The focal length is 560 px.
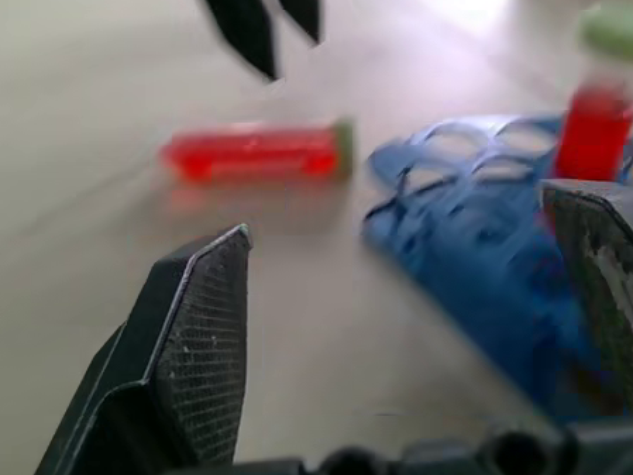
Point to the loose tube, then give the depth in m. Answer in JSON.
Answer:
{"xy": [254, 152], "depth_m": 0.303}

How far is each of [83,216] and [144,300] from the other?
0.785 ft

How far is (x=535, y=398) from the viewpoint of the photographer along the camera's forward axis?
0.196m

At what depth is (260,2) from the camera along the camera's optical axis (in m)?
0.273

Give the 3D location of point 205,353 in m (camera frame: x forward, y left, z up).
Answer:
(0.077, 0.015, -0.016)

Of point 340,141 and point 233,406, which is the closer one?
point 233,406

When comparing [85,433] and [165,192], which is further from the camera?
[165,192]

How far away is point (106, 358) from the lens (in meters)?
0.071

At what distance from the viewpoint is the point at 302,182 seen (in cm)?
30.8

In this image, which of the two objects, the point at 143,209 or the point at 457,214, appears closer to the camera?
the point at 457,214

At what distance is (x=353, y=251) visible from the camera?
273mm

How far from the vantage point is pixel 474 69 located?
412 millimetres

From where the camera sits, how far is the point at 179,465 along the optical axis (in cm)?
6.7

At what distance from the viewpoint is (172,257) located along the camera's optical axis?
8.1 centimetres

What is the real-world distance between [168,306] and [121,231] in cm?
22.6

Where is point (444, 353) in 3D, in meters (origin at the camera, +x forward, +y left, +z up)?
(0.228, -0.053, -0.048)

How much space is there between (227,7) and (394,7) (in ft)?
0.907
